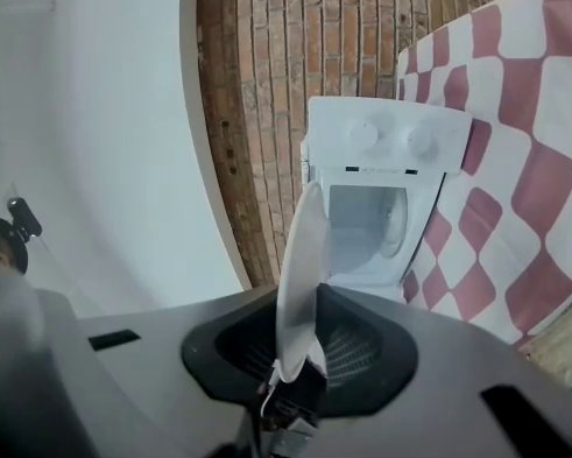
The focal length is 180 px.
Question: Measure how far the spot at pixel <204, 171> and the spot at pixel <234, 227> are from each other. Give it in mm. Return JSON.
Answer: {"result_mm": 378}

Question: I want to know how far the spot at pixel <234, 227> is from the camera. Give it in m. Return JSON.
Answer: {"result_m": 0.935}

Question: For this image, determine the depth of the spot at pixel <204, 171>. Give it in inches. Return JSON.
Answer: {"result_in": 24.3}

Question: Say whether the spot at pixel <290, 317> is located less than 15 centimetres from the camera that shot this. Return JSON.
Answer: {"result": true}

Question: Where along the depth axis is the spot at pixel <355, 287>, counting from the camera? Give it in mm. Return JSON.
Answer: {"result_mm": 436}

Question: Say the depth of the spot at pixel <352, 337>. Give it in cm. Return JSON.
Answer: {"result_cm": 7.4}

